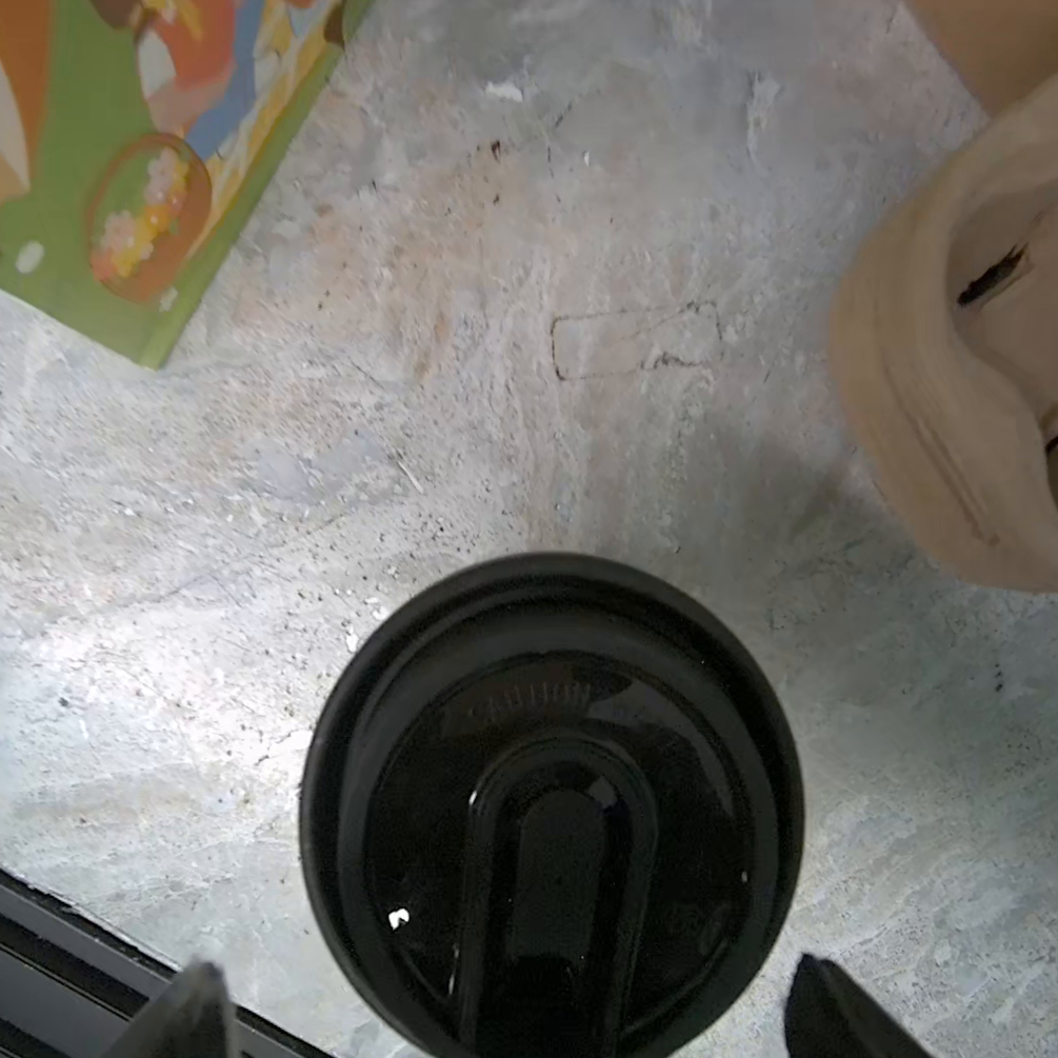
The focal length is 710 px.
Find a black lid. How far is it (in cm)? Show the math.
Pixel: (551, 787)
Edges: (358, 653), (744, 986)
Span in pixels = sqrt((744 - 358)^2 + (986 - 653)^2) = 510 px
Real span ≈ 8.6 cm
Distance = focal length * real span / span in pixels = 710 * 8.6 / 510 = 12.0 cm
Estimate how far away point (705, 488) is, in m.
0.233
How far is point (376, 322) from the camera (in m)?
0.228
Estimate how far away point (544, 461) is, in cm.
23.2
